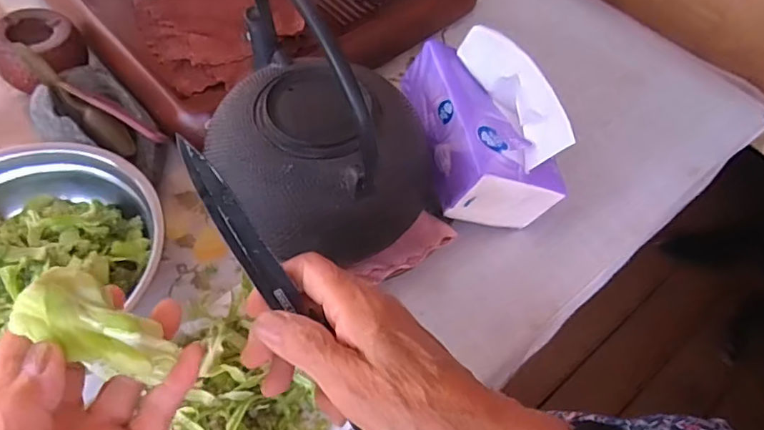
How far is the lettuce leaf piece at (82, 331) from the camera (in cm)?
23.7
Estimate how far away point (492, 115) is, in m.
0.418
